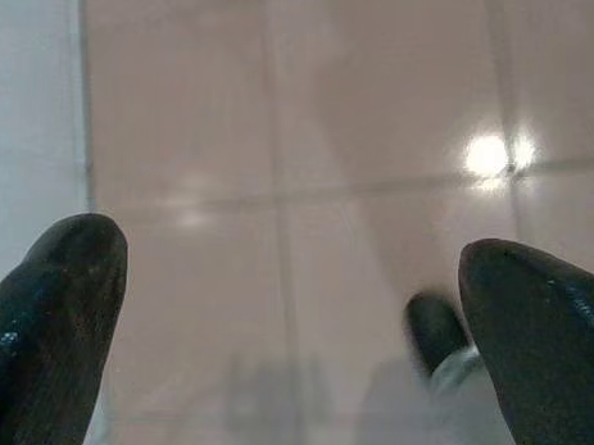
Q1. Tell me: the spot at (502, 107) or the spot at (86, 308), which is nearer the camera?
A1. The spot at (86, 308)

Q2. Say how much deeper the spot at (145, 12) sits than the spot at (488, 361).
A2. 69.3 cm

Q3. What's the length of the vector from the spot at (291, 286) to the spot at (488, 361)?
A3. 60.5 cm

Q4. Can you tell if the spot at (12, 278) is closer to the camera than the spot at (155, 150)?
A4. Yes

